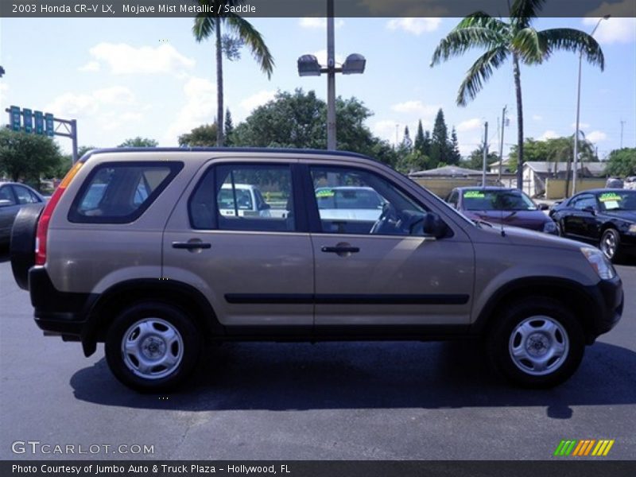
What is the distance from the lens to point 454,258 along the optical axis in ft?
14.2

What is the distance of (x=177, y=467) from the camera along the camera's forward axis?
336cm

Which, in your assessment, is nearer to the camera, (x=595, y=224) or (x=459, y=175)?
(x=595, y=224)

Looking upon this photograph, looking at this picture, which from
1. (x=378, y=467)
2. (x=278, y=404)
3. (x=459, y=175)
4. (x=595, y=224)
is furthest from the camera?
(x=459, y=175)

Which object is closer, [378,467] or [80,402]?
[378,467]

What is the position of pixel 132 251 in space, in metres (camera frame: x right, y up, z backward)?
(-1.38, -0.10, -4.21)

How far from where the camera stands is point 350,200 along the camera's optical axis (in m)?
5.12

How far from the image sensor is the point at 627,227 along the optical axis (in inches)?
411

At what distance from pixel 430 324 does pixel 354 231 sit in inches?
37.1

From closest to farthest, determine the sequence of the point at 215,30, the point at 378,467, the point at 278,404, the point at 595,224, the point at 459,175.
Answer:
the point at 378,467 → the point at 278,404 → the point at 595,224 → the point at 215,30 → the point at 459,175

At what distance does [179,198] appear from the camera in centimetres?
433

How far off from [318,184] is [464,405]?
6.67ft

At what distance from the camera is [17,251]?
14.8ft

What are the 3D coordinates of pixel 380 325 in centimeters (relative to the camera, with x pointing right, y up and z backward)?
(48, -68, -440)

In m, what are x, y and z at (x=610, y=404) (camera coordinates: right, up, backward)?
(2.19, -1.24, -4.25)

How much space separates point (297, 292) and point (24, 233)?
2238 mm

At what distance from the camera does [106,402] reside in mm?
4301

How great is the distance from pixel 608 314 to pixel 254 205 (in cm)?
294

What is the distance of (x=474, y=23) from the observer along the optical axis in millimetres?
18438

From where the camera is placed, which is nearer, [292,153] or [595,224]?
[292,153]

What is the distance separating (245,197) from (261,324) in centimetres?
104

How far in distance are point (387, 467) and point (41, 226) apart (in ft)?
9.92

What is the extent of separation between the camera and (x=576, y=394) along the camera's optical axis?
14.6 ft
